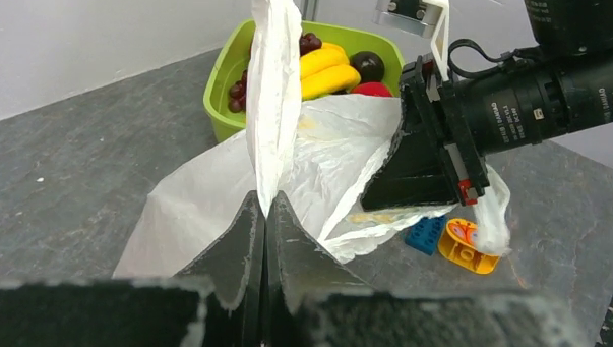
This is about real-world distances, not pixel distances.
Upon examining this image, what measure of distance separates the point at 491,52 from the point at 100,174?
0.664m

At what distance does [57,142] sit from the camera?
1.824 feet

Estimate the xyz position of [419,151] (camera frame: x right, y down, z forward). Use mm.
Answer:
(83, -17, 333)

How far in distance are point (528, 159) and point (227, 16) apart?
57.1cm

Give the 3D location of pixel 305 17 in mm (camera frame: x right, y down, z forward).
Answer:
(-3, -350, 974)

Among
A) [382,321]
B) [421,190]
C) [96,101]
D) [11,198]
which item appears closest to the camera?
[382,321]

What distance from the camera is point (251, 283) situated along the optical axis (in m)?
0.077

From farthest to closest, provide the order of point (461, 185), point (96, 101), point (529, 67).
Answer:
point (96, 101) > point (461, 185) > point (529, 67)

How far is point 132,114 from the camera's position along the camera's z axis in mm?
627

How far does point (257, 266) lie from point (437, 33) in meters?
0.244

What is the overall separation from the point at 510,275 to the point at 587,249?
0.125 meters

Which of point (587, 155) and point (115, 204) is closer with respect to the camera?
point (115, 204)

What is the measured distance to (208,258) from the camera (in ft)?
0.293

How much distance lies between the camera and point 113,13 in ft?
2.059

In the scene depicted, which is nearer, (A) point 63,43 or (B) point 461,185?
(B) point 461,185

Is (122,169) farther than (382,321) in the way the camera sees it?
Yes

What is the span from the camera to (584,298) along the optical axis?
501 millimetres

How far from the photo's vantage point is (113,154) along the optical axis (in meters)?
0.557

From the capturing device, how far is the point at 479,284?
49.2cm

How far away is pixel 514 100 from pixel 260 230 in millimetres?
238

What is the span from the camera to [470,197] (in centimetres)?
31.4

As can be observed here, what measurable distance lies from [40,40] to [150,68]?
195 mm

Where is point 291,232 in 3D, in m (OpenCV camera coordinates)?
(-0.004, 0.014, 0.107)
